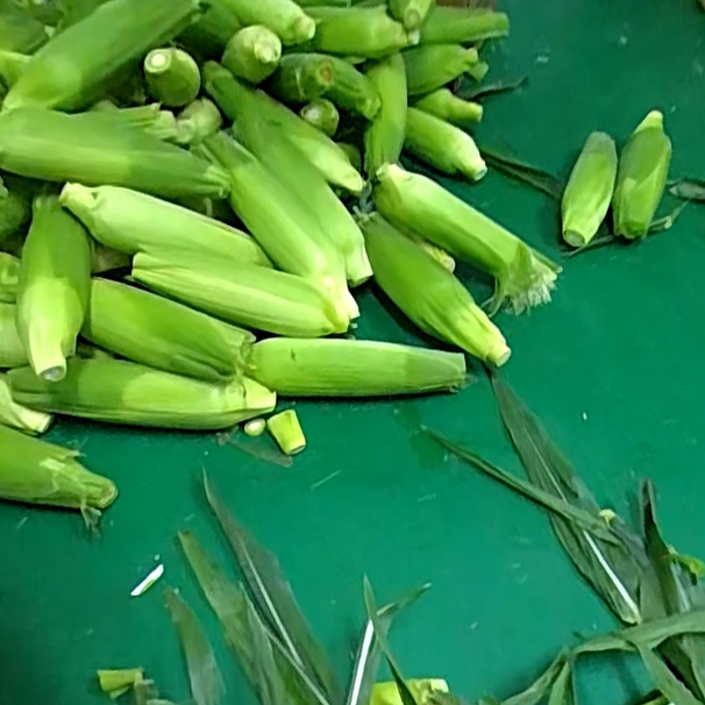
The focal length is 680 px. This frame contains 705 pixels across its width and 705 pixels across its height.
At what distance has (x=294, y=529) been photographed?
0.555 metres

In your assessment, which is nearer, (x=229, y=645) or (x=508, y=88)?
(x=229, y=645)

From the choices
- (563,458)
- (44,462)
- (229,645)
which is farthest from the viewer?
(563,458)

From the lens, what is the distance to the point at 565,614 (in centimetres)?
51.4

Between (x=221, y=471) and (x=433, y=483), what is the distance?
0.184 m

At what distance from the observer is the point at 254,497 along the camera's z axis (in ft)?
1.903

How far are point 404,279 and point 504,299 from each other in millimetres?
110

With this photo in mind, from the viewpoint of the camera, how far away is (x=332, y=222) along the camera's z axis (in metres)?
0.707

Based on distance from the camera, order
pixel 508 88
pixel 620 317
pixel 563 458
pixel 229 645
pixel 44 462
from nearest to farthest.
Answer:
pixel 229 645 → pixel 44 462 → pixel 563 458 → pixel 620 317 → pixel 508 88

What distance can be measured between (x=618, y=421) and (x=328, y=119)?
1.546 ft

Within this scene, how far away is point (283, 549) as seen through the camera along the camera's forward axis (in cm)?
54.4

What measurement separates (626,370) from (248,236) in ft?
1.334

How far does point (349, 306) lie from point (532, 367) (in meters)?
0.199

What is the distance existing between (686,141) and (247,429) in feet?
2.503

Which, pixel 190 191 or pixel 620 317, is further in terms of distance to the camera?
pixel 620 317

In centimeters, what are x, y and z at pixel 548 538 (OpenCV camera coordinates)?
(15.8, 14.9, 54.9)

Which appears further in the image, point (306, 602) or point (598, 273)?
point (598, 273)

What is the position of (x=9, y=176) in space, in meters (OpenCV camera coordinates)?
(-0.309, -0.159, 0.614)

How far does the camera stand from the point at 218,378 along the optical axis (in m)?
0.581

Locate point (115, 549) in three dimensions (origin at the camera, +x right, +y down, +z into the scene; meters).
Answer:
(-0.190, 0.158, 0.546)

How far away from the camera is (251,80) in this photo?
75.4 cm

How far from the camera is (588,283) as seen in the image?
0.781m

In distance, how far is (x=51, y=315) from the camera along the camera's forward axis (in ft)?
1.794
